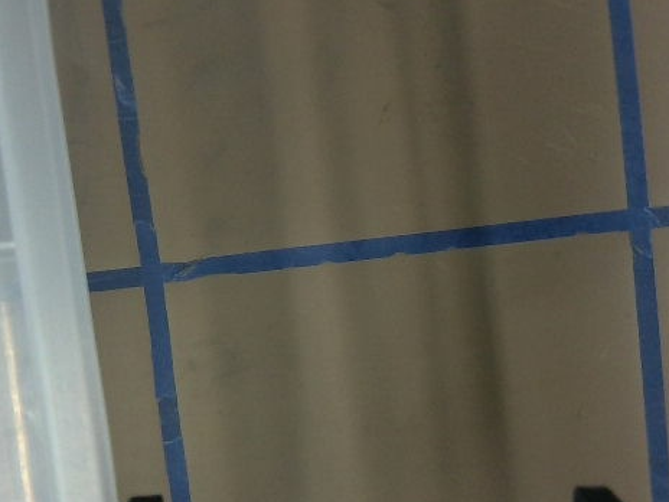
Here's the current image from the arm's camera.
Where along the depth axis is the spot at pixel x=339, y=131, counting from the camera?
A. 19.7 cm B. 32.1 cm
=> B.
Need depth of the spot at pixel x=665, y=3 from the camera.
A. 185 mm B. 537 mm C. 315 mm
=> C.
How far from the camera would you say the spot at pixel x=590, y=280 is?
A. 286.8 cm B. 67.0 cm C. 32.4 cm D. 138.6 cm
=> C.
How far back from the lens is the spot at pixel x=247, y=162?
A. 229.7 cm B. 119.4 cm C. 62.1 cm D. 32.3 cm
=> D.
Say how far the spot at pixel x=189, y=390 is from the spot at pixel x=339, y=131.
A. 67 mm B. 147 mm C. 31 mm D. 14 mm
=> B.
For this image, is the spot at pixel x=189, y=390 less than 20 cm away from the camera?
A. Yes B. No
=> B.
